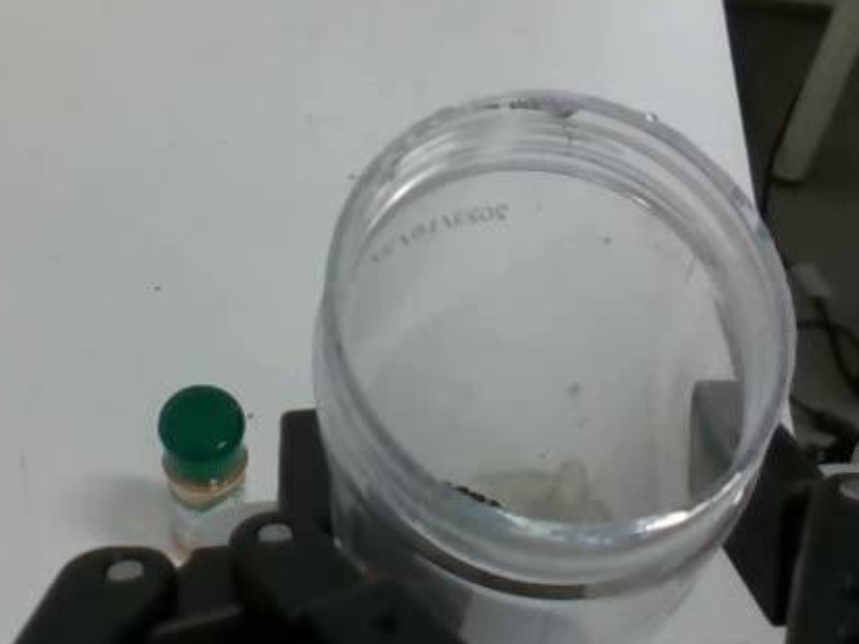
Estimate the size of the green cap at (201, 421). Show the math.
Real span ≈ 4.0 cm
Edges: (201, 385), (201, 479)
Apparent span = 479 - 385 = 94 px
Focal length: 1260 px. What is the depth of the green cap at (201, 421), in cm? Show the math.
Distance = focal length · real span / apparent span = 1260 · 4.0 / 94 = 53.6 cm
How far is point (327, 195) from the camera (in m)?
0.742
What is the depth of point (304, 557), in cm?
14.0
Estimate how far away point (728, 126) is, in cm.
78.7
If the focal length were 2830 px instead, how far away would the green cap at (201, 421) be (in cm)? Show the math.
Distance = focal length · real span / apparent span = 2830 · 4.0 / 94 = 120.4 cm
